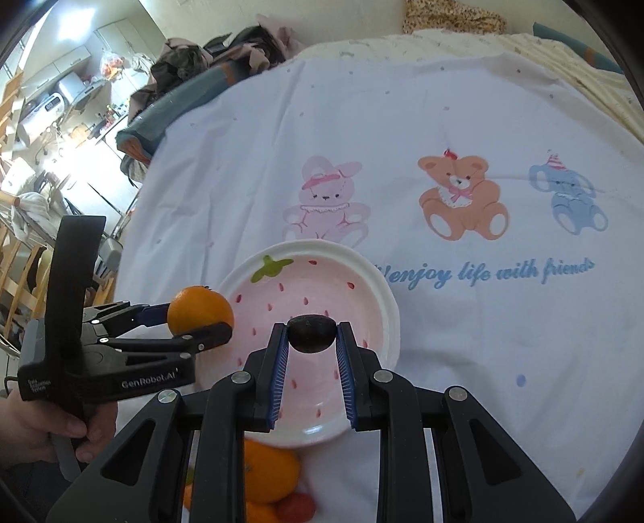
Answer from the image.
ok so the small dark round fruit near (312, 334) and the bowl near (374, 277), which one is further away from the camera in this shot -> the bowl
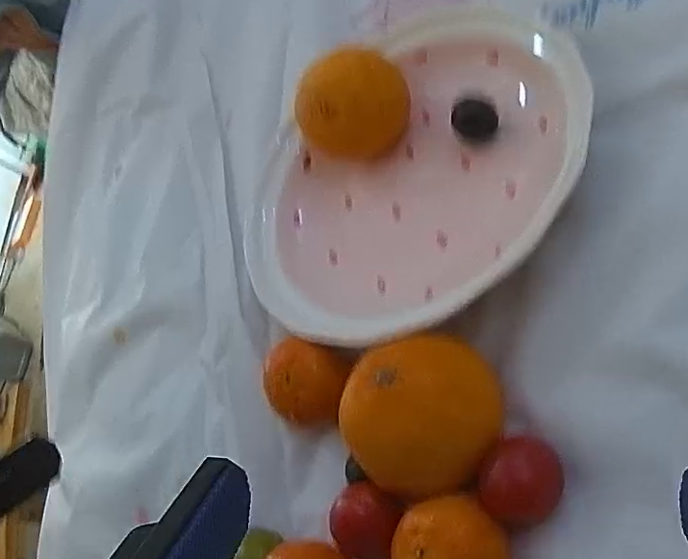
ok so the spot at pixel (624, 491) and the dark grape near (474, 117), which one is further away from the camera in this shot -> the dark grape near (474, 117)
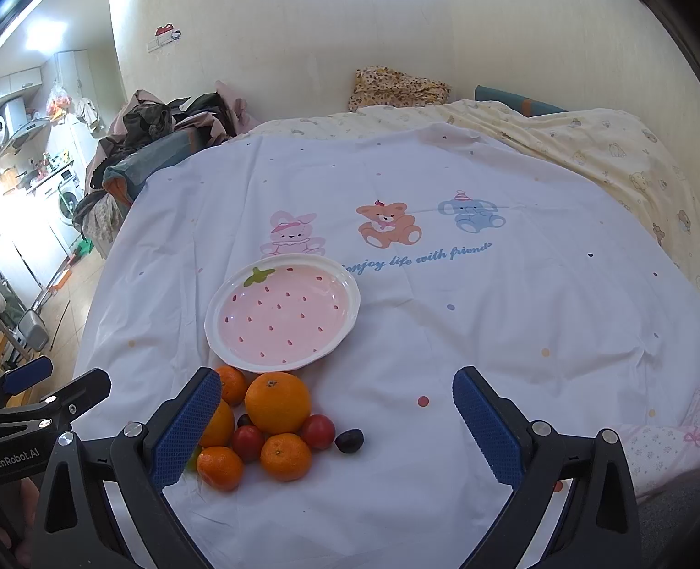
ok so the dark grape near (349, 441) and the pink strawberry-pattern plate near (348, 287), which one is further away from the camera in this shot -> the pink strawberry-pattern plate
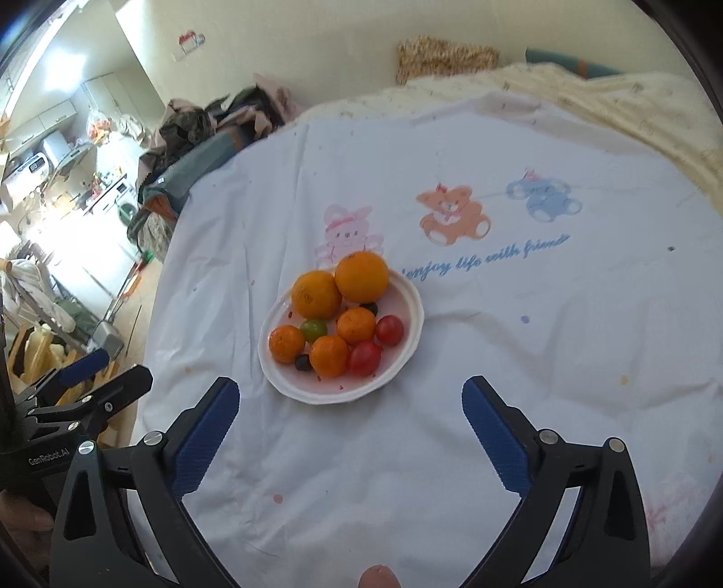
ok so the spot at pixel (312, 471) and the spot at pixel (290, 188), which one is further away from the camera in this shot -> the spot at pixel (290, 188)
